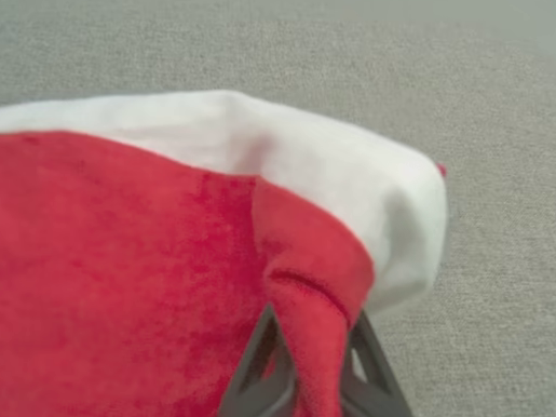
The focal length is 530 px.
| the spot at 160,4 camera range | 0.309 meters |
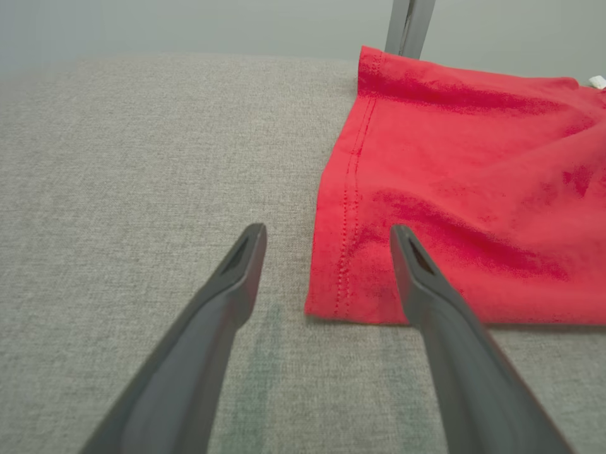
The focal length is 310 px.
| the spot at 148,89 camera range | 0.262 meters |
